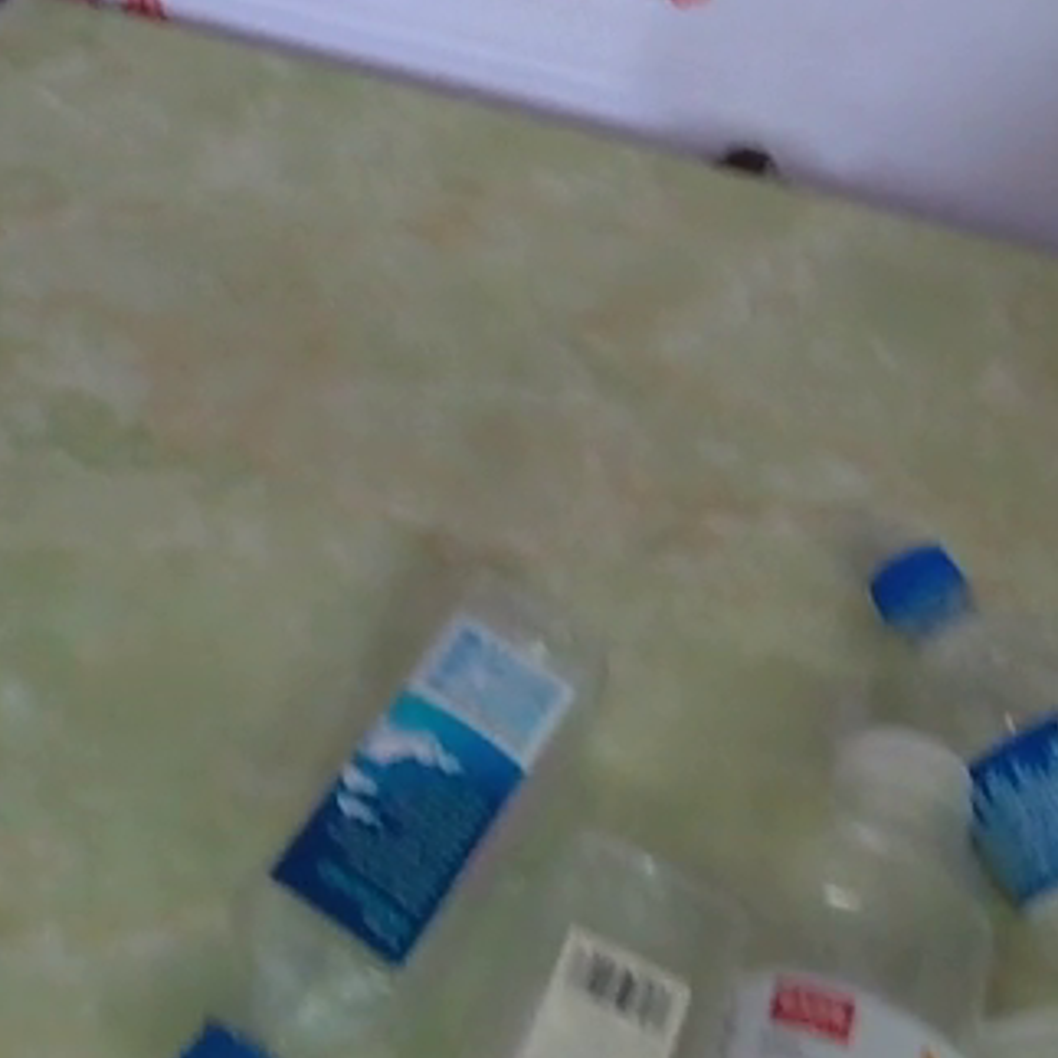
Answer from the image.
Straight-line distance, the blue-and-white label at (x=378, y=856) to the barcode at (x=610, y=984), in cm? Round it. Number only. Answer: 7
